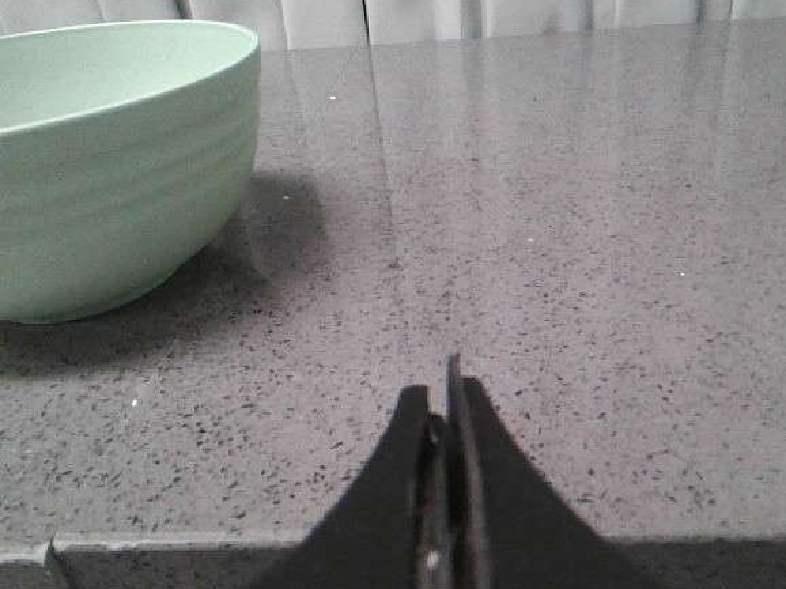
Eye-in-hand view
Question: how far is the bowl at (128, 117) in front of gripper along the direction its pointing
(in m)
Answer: approx. 0.120 m

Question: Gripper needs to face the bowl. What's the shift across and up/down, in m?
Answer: 0.101 m to the left and 0.035 m up

